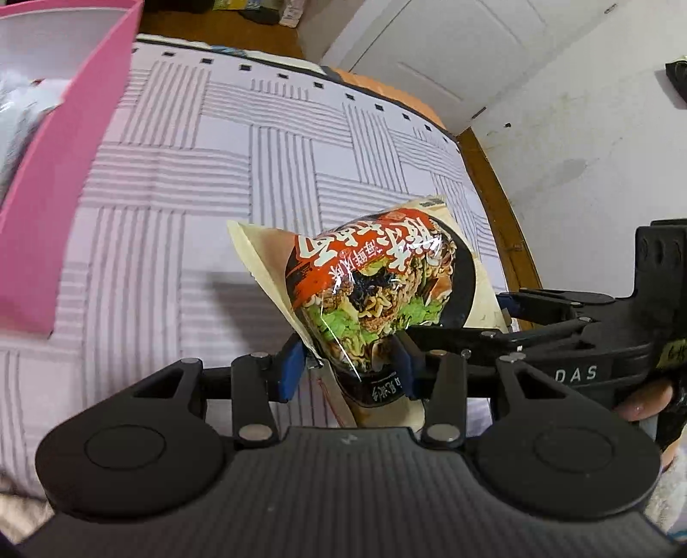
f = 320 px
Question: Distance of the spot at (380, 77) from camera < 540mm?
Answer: no

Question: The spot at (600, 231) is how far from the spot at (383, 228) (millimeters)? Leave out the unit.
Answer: 1494

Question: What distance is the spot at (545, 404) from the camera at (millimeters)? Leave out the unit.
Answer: 61

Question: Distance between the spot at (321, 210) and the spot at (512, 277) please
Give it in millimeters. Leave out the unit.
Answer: 1437

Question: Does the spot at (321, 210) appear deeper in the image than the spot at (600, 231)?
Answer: no

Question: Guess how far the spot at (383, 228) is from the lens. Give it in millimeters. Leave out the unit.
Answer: 157

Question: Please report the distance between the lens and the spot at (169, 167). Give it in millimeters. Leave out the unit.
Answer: 238

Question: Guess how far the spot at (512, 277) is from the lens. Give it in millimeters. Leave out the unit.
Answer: 1452

